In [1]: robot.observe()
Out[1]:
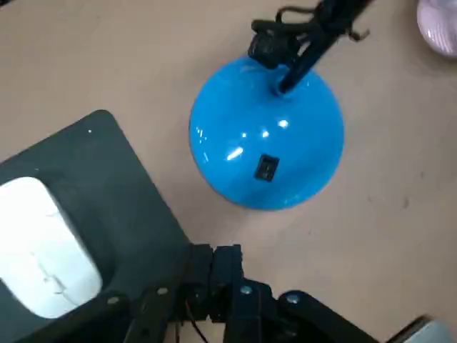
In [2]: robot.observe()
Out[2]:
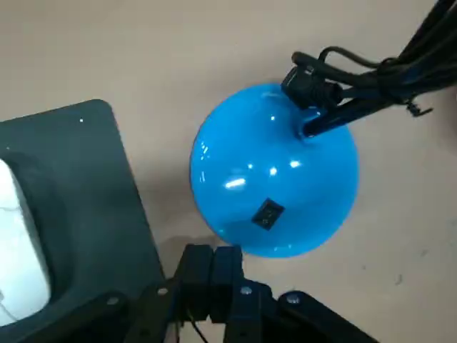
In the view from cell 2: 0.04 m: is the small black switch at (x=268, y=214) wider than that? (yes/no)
No.
